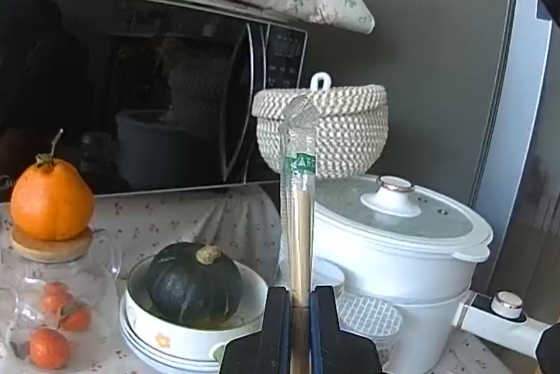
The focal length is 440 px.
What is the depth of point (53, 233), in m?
0.344
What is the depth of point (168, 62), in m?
0.513
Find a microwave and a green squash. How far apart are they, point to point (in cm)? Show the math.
Microwave: at (149, 77), depth ≈ 50.3 cm
Green squash: at (193, 281), depth ≈ 40.6 cm
Difference across the image ≈ 23.8 cm
Depth difference = 50.3 − 40.6 = 9.7 cm
Total distance = √(difference across the image² + depth difference²) = √(23.8² + 9.7²) = 25.7 cm
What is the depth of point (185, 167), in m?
0.588
